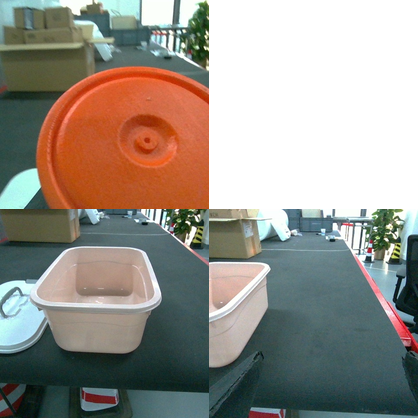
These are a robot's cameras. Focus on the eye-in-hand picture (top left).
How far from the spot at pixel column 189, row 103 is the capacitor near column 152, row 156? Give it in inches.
0.8 inches

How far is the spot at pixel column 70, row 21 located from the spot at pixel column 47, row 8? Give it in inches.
5.0 inches

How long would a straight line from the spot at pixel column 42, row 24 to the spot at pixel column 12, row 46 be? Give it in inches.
7.4 inches

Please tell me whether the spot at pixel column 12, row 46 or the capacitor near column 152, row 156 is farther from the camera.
the spot at pixel column 12, row 46

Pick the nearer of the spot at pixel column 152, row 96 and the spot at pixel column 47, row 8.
the spot at pixel column 152, row 96

